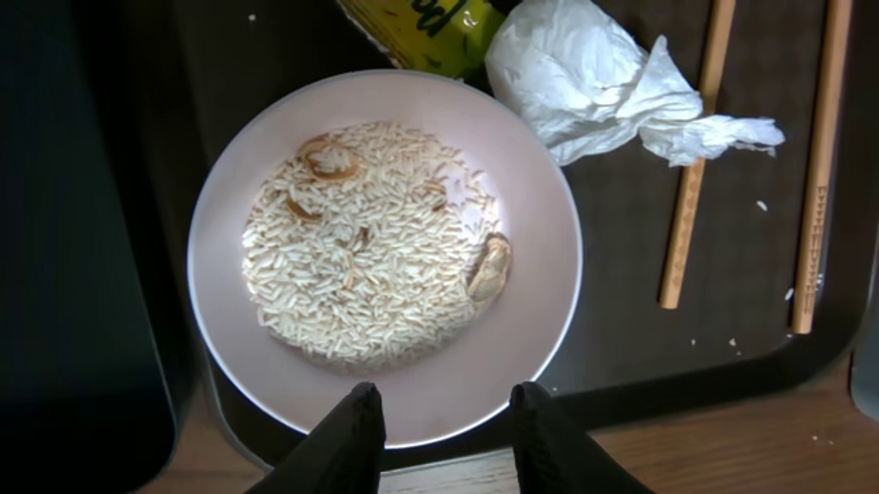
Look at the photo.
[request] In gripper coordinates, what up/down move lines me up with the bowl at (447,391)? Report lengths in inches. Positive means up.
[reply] -2.0
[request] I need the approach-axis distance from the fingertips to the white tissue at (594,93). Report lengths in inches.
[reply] 3.8
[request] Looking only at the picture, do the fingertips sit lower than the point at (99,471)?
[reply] no
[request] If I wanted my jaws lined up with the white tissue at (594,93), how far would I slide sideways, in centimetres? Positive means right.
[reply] 5.5
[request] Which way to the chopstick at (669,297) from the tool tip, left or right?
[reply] right
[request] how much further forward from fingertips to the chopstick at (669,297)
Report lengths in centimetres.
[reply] 9.9
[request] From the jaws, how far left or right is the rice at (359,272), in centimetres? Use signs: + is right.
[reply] -3.0
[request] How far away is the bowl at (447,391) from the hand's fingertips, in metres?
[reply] 0.077
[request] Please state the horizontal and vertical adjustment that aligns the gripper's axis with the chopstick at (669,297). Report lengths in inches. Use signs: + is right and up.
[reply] [4.0, -1.4]
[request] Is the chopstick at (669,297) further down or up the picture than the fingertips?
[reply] up
